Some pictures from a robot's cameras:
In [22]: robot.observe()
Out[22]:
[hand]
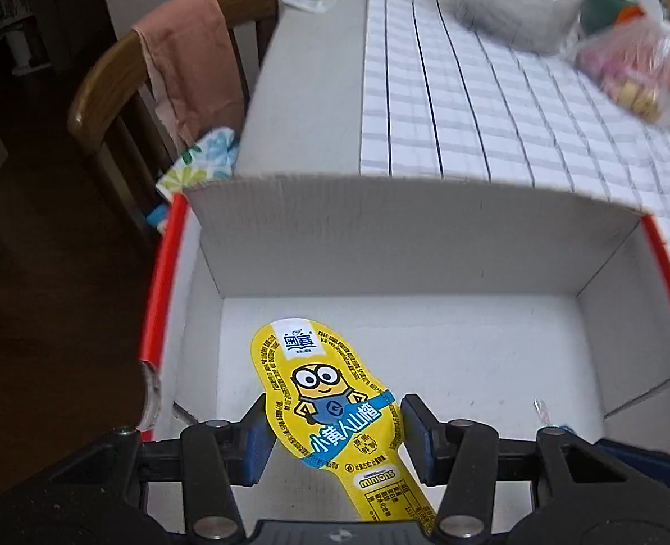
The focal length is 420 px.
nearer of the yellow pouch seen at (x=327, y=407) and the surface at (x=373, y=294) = yellow pouch seen at (x=327, y=407)
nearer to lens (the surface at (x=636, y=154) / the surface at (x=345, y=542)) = surface at (x=345, y=542)
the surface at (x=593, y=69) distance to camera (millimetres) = 468
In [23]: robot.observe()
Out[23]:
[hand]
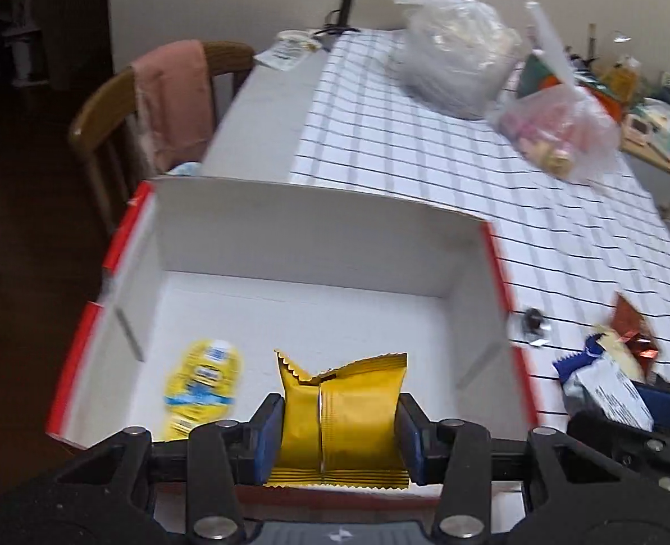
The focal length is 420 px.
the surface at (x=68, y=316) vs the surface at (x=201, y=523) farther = surface at (x=68, y=316)
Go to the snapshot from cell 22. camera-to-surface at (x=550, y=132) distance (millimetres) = 409
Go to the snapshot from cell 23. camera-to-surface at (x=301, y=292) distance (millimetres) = 381
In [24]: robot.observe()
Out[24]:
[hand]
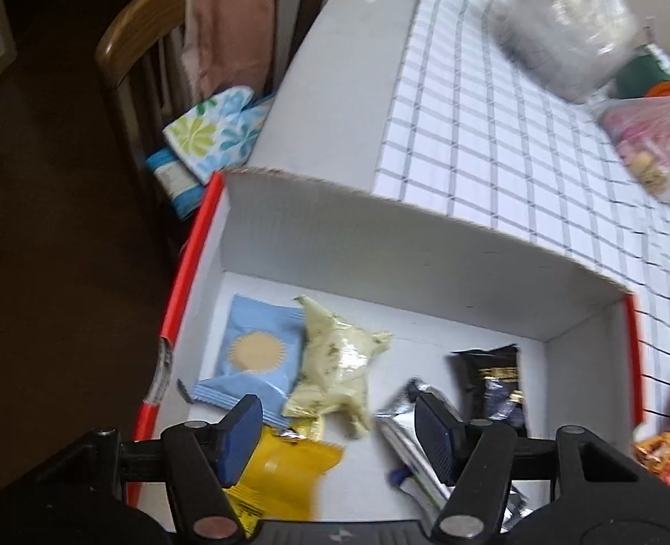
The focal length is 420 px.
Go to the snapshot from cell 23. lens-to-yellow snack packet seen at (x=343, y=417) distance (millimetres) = 134
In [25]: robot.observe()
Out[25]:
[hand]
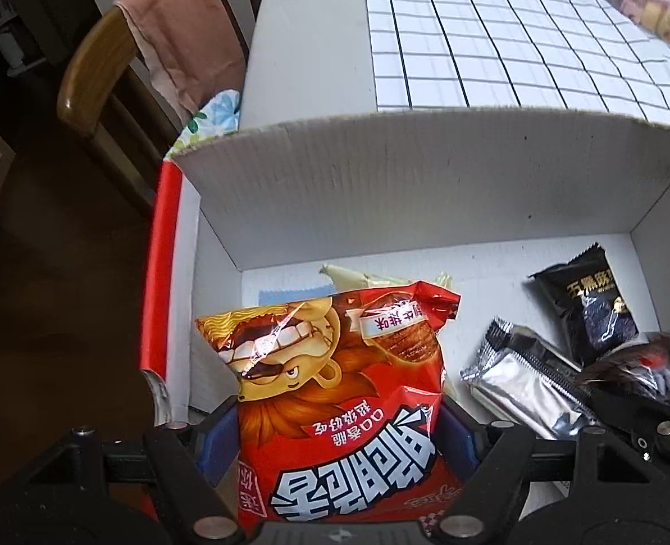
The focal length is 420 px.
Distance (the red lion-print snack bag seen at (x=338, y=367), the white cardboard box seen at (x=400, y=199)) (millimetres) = 109
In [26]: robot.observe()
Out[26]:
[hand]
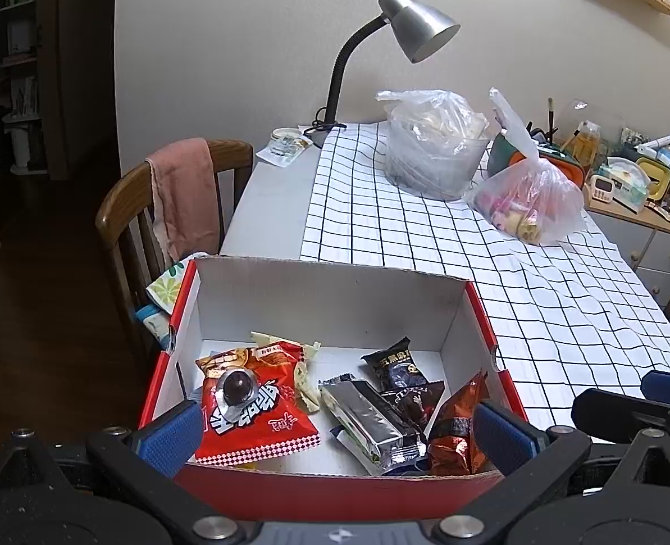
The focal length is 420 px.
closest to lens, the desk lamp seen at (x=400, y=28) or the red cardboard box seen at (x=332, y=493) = red cardboard box
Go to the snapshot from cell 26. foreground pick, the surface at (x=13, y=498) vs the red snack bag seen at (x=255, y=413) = surface at (x=13, y=498)
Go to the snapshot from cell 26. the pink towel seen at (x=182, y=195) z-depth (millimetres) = 802
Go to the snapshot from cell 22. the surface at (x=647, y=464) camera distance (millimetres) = 130
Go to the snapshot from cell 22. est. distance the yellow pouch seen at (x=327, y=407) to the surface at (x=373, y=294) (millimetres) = 157
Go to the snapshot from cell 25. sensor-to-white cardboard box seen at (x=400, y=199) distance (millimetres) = 209
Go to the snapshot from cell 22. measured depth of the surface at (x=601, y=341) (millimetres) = 255
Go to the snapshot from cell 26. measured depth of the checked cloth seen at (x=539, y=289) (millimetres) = 609
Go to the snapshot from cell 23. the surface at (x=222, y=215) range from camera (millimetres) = 328
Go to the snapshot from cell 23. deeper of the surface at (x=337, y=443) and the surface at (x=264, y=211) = surface at (x=264, y=211)
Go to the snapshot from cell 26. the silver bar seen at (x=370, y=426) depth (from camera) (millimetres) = 330
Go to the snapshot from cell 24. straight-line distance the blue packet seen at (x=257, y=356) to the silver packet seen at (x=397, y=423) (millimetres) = 99
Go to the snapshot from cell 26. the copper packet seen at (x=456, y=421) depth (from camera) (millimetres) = 305
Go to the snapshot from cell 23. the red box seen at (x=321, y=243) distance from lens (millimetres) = 353
